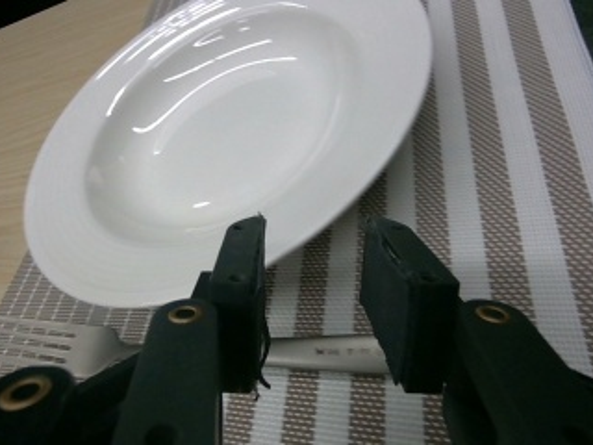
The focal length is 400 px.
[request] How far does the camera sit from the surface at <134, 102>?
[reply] The camera is 24.3 cm from the surface at <134, 102>.
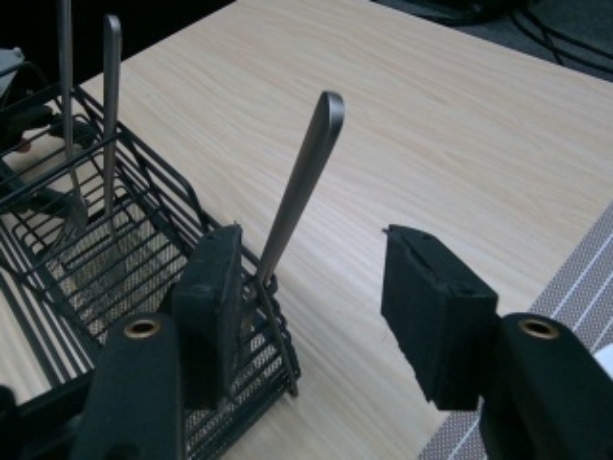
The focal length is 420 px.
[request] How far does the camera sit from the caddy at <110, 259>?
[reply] The camera is 31.6 cm from the caddy at <110, 259>.
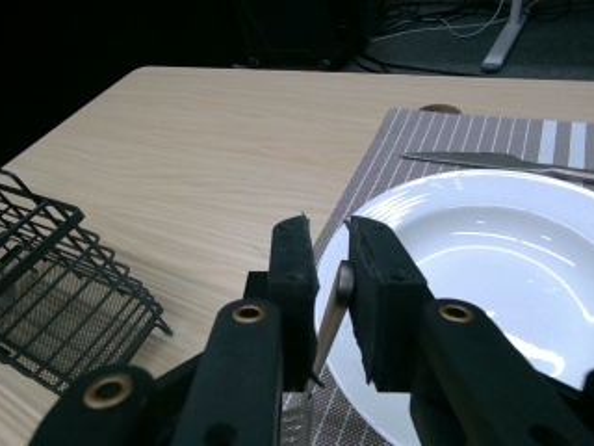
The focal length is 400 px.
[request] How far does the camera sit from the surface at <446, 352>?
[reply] The camera is 6.1 cm from the surface at <446, 352>.
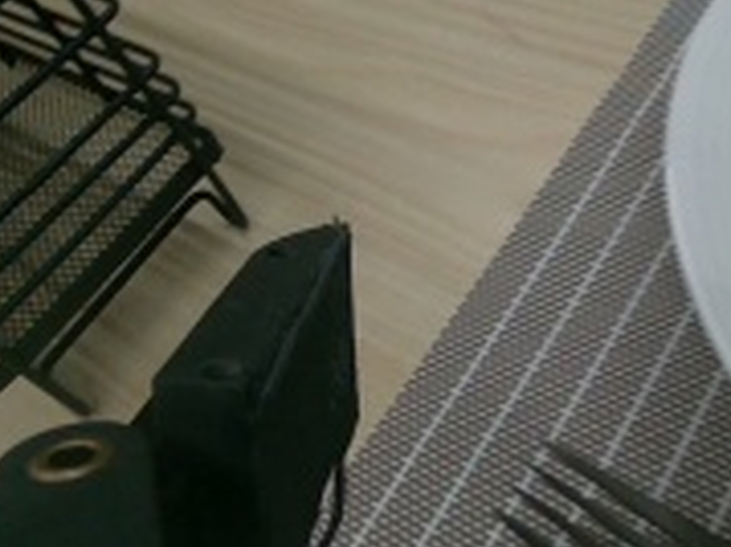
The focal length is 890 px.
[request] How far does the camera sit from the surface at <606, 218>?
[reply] The camera is 21.6 cm from the surface at <606, 218>.
